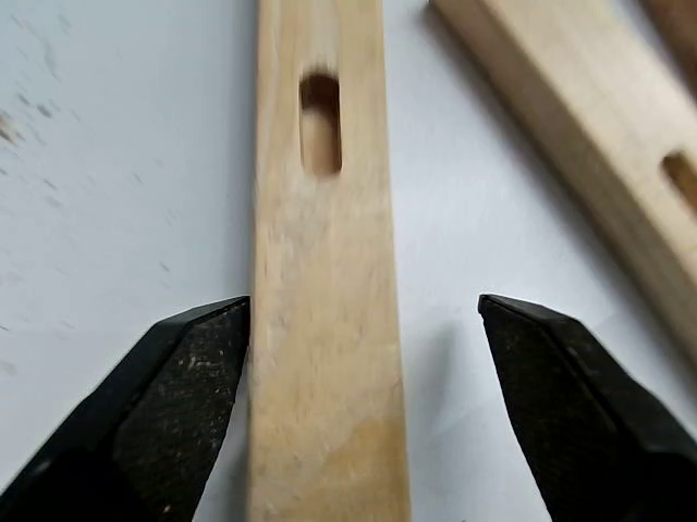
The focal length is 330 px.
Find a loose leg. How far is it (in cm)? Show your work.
Location: (321, 245)
Opposite edges: (255, 261), (393, 261)
Apparent size = 393 - 255 = 138 px
Actual size ≈ 3.6 cm
Distance from the camera = focal length × actual size / apparent size = 330 × 3.6 / 138 = 8.6 cm
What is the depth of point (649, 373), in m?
0.12
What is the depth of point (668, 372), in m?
0.12
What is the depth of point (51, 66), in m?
0.11
